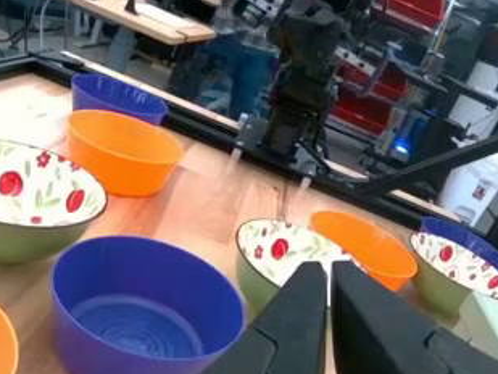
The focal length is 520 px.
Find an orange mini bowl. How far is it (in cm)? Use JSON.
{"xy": [360, 236], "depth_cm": 56.7}
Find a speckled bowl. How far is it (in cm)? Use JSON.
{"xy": [463, 265], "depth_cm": 60.6}
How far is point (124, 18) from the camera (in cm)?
187.2
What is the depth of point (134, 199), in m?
0.513
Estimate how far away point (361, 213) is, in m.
0.752
